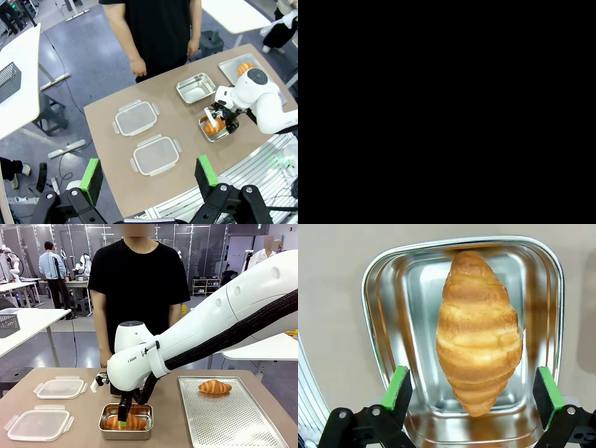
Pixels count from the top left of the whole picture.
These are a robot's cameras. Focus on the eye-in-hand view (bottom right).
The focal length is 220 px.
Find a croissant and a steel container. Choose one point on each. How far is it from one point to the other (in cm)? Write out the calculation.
Croissant: pixel (478, 335), depth ≈ 14.8 cm
Steel container: pixel (377, 317), depth ≈ 14.5 cm
Difference in the image plane ≈ 7.2 cm
Depth difference = 14.8 - 14.5 = 0.3 cm
Straight-line distance = sqrt(difference in the image plane^2 + depth difference^2) = sqrt(7.2^2 + 0.3^2) = 7.2 cm
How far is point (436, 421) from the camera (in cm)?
20.9
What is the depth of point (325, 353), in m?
0.207
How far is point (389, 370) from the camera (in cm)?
15.4
